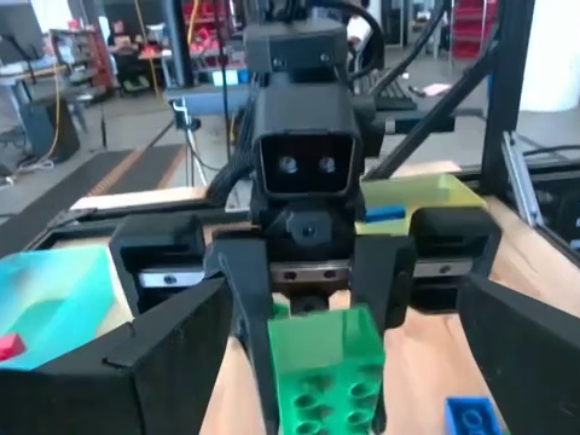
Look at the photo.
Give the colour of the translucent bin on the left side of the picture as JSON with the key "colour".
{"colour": "turquoise"}
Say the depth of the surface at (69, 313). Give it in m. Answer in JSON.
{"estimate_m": 0.40}
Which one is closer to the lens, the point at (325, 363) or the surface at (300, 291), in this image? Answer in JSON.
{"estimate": "point at (325, 363)"}
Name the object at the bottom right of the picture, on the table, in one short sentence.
It is a blue toy building block.
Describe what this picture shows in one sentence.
A black robotic gripper holds a green toy building block over a wooden table with translucent bins, in a cluttered workshop.
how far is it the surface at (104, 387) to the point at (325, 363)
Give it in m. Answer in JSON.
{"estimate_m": 0.07}
